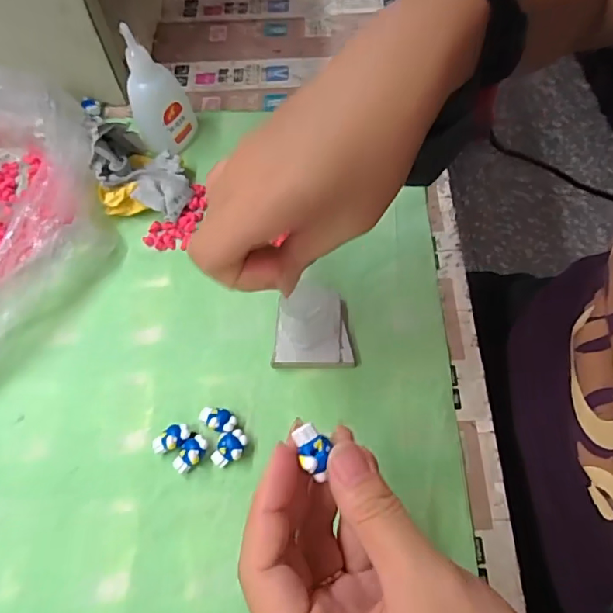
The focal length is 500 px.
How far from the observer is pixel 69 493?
0.279 metres

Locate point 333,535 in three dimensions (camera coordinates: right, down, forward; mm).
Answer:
(11, 94, 208)

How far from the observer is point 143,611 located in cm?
25.3

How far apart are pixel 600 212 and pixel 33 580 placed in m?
1.288

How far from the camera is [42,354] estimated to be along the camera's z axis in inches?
12.65

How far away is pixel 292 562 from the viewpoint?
0.191m

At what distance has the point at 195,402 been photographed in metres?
0.301

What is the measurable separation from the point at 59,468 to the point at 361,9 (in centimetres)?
45.1

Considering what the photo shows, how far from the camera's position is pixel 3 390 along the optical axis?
30.9 cm

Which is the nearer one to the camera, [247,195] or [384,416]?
[247,195]

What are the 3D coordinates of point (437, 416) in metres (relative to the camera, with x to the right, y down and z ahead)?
(0.077, 0.064, 0.294)

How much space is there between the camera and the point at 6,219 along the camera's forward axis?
361 mm

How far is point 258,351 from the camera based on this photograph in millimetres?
318

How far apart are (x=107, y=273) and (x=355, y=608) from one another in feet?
0.858

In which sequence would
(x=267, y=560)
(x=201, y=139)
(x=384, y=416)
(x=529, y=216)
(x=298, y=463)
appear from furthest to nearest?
(x=529, y=216)
(x=201, y=139)
(x=384, y=416)
(x=298, y=463)
(x=267, y=560)

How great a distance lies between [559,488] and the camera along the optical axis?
330 millimetres

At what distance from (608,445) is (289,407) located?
0.534 feet

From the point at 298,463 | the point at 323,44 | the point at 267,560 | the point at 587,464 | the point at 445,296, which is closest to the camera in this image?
the point at 267,560

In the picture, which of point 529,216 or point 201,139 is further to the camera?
point 529,216

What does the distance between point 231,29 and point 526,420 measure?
42.3cm

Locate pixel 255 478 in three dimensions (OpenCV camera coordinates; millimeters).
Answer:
(-28, 96, 280)

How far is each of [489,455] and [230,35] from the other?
41.6cm

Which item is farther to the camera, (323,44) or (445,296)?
(323,44)
